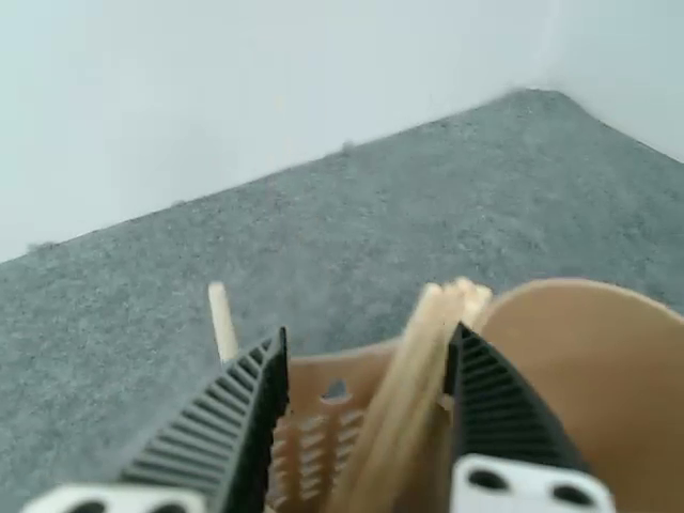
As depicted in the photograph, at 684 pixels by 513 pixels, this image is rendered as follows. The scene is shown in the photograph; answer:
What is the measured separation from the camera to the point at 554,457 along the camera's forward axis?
0.08 m

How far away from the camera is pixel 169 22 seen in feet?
1.31

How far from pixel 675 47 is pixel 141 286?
1.947 ft

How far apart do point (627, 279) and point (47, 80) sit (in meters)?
0.50

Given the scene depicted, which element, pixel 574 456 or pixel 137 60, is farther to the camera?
pixel 137 60

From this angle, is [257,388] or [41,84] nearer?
[257,388]

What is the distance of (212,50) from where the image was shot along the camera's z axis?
0.43 meters

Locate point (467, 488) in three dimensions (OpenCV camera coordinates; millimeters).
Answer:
(20, 35, 71)

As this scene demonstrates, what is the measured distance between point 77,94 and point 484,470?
1.381 ft

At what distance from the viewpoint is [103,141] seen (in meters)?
0.42

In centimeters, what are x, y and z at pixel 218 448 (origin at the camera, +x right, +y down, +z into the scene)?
(-2.0, 3.4, 8.5)

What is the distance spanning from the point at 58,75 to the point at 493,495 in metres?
0.42

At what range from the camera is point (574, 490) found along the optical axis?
7.2cm

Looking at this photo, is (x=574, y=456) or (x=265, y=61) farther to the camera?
(x=265, y=61)

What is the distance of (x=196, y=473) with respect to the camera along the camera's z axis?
0.08 metres

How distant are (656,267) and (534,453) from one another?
17.00 inches

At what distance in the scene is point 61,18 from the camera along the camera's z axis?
0.36 metres

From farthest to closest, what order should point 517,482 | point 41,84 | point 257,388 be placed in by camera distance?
point 41,84 > point 257,388 > point 517,482

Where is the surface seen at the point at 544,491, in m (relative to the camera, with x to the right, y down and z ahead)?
(0.031, 0.035, 0.071)

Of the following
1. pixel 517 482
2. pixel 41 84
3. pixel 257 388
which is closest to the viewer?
pixel 517 482

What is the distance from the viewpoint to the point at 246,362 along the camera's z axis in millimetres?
110

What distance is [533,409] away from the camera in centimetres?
9.2
